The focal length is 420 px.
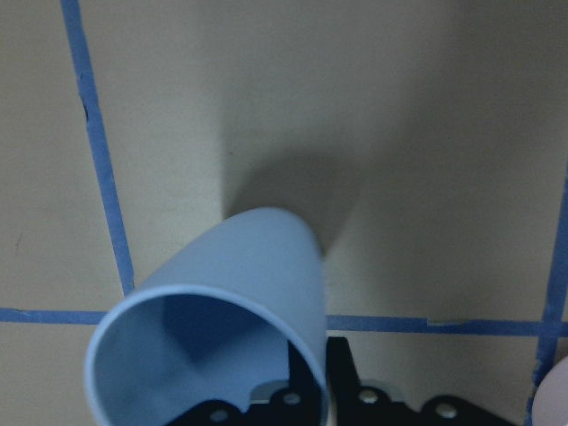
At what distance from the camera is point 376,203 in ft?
0.73

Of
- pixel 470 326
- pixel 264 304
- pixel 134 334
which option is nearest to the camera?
pixel 264 304

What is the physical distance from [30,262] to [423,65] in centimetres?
26.2

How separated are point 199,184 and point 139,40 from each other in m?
0.08

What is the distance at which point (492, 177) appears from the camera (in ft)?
0.69

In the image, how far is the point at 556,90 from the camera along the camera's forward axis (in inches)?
7.64

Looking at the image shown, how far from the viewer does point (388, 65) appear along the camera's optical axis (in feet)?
0.66

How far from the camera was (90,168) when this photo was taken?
242 mm

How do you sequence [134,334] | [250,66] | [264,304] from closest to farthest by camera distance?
[264,304] < [134,334] < [250,66]

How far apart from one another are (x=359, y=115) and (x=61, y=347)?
0.25m

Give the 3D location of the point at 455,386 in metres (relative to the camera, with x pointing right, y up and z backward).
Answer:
(0.105, -0.106, -0.253)

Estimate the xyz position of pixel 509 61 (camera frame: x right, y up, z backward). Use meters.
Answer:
(0.105, 0.071, -0.193)

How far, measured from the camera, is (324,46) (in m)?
0.20

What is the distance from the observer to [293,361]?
0.14 meters

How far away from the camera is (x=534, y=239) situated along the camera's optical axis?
0.714ft

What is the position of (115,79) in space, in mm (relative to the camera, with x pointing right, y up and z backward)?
(-90, 72, -223)

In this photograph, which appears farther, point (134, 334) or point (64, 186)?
point (64, 186)

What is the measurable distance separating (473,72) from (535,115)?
37 mm

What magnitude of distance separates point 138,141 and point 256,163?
6.7 centimetres

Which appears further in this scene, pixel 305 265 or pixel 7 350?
pixel 7 350

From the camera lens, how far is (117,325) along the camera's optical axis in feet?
0.48

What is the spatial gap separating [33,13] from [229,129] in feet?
0.39
